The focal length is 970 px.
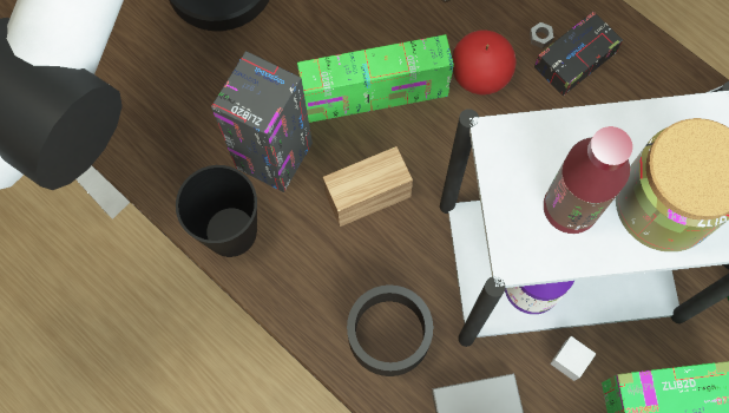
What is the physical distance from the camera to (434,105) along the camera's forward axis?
118.3 centimetres

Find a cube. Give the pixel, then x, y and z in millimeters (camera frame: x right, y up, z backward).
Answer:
(572, 359), at (225, -165, -1061)

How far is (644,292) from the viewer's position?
3.621ft

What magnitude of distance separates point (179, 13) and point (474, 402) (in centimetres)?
59.0

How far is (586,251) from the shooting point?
846mm

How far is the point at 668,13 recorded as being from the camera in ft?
6.93

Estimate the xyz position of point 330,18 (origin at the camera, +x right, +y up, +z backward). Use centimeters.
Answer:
(-4.2, 23.7, -121.9)

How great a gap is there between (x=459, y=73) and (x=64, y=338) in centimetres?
112.6

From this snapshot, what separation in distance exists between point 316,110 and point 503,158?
0.34 m

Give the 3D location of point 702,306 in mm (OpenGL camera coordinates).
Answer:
(348, -103, -1013)

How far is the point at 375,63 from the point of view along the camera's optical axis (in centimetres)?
110.1

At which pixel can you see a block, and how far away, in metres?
[368, 185], 1.086 metres

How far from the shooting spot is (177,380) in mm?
1891

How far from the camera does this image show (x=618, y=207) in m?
0.84

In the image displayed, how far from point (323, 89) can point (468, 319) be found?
310 millimetres

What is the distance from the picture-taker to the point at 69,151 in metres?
0.82

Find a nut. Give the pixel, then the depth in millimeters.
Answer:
(544, 30), 1203 millimeters
